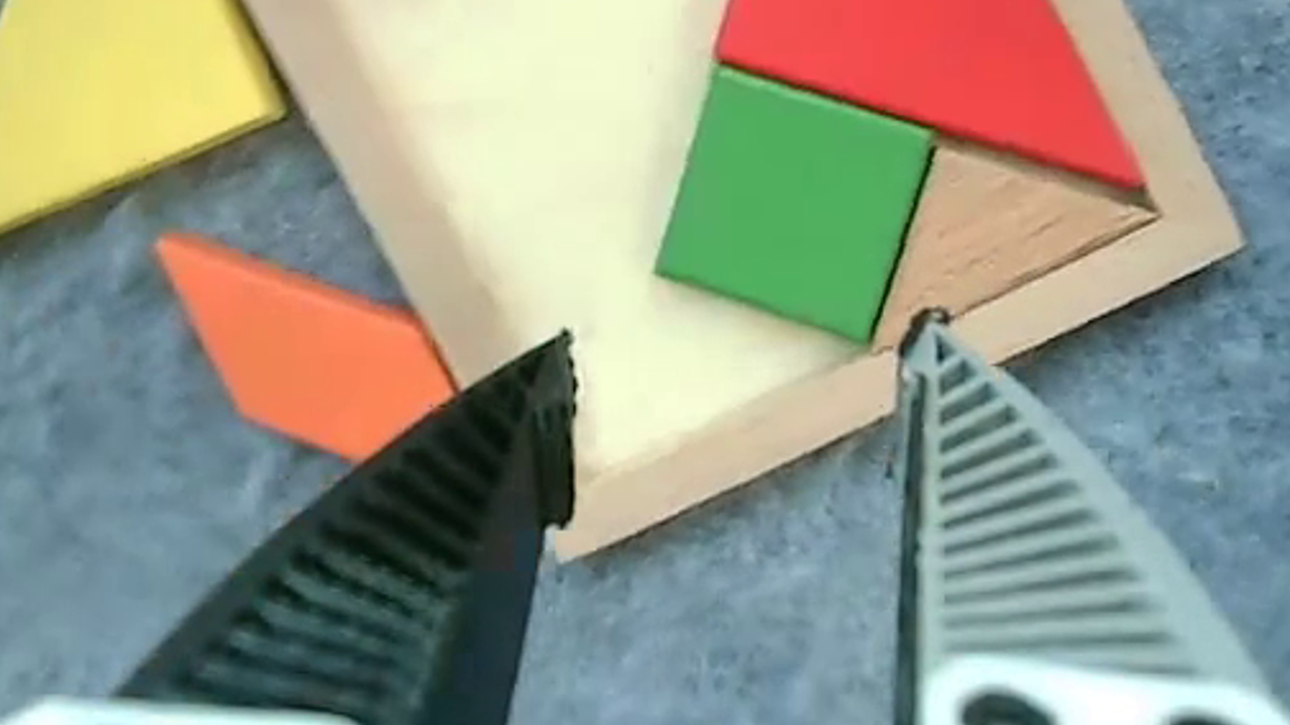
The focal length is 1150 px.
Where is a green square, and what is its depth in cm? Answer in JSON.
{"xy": [799, 188], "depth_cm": 18.1}
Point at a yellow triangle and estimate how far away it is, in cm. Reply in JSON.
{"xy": [121, 60], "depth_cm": 19.2}
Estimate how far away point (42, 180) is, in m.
0.195
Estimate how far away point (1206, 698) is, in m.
0.075
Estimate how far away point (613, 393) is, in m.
0.196
